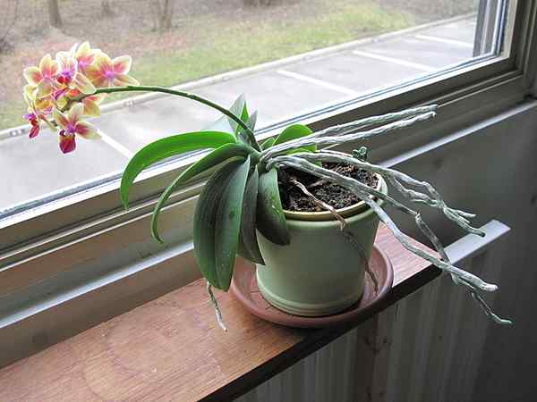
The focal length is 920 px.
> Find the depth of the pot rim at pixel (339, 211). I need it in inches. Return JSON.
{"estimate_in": 36.8}
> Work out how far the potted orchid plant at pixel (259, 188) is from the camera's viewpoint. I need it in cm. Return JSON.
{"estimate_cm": 93.8}
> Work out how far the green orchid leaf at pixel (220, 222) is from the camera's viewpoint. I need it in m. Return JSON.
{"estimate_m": 0.930}
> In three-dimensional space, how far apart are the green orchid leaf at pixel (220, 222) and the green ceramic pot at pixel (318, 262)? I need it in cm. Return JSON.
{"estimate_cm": 11.0}
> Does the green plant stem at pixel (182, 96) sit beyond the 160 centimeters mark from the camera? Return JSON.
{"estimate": false}
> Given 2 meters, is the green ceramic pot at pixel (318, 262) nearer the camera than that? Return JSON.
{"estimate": true}
